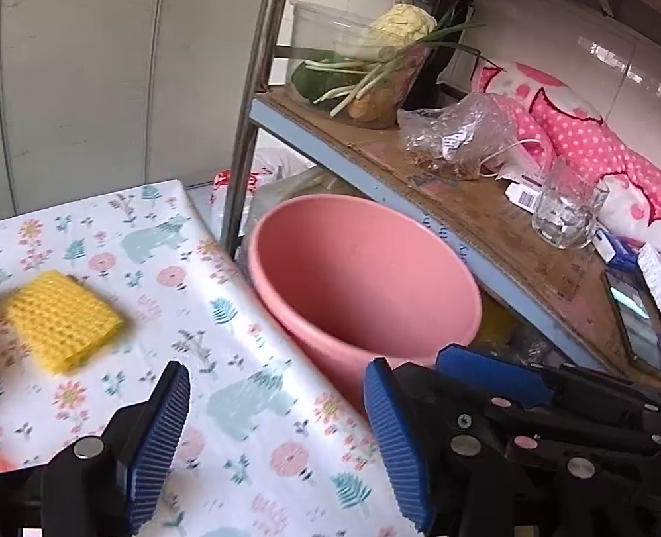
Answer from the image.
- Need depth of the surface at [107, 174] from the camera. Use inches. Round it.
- It's 38 in away.
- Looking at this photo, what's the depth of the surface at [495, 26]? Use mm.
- Close to 652 mm.
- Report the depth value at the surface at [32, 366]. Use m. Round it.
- 0.21 m, roughly.
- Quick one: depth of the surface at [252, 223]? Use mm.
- Approximately 698 mm.
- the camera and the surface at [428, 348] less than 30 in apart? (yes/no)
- Yes
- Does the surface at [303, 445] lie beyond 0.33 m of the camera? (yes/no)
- No
